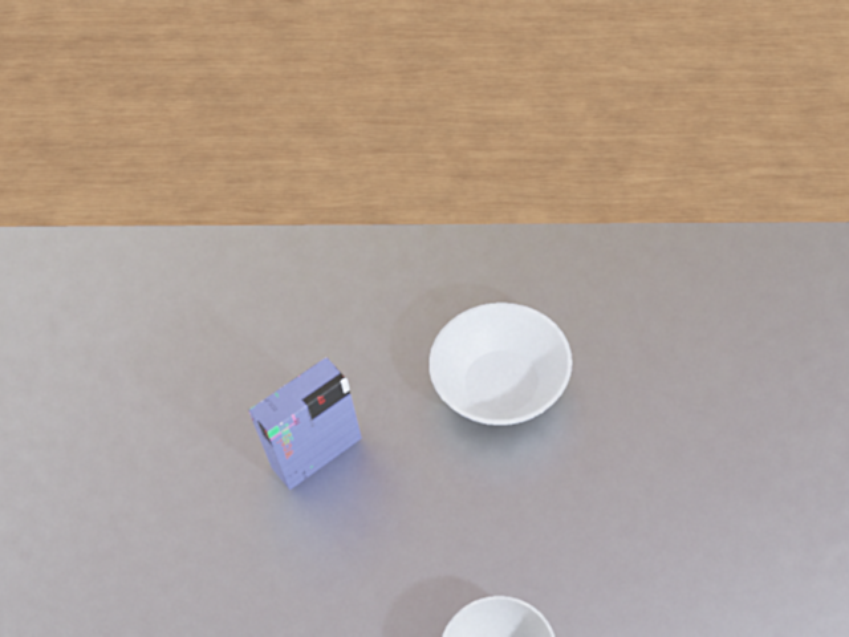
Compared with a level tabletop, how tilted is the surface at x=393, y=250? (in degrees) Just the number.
0

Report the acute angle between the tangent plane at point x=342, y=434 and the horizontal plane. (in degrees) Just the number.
90

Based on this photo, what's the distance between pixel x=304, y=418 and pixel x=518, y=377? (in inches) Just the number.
8

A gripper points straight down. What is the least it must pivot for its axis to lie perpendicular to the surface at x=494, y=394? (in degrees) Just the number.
0

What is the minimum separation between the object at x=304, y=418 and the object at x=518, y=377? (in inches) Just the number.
3

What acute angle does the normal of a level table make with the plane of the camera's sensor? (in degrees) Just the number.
55

